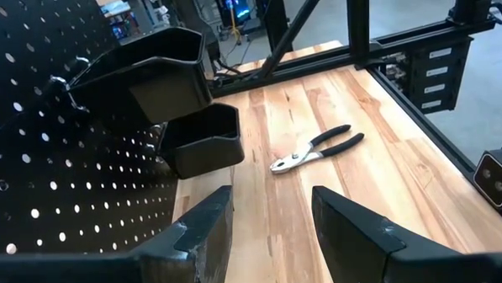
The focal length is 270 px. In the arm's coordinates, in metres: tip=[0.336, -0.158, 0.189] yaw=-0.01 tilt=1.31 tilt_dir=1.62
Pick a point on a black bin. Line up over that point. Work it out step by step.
Black bin: at (147, 71)
Spot straight below the gripper: below the picture
Gap right in the picture ≈ -0.088 m
Gap up in the picture ≈ 0.135 m
Picture right, in the arm's axes = (cos(yaw), sin(yaw)) = (cos(-0.01), sin(-0.01)) = (1.000, -0.010)
Picture up, in the arm's axes = (-sin(yaw), cos(yaw)) = (0.010, 1.000)
Move = gap right × picture right + gap up × picture up = -0.088 × (1.000, -0.010) + 0.135 × (0.010, 1.000) = (-0.087, 0.136) m
Goal = tip + move = (0.336, -0.158) + (-0.087, 0.136) = (0.249, -0.022) m
Length of the move = √((-0.087)² + 0.136²) = 0.161 m
Lined up before moving (within 0.02 m)? 0.161 ≥ 0.02, so no
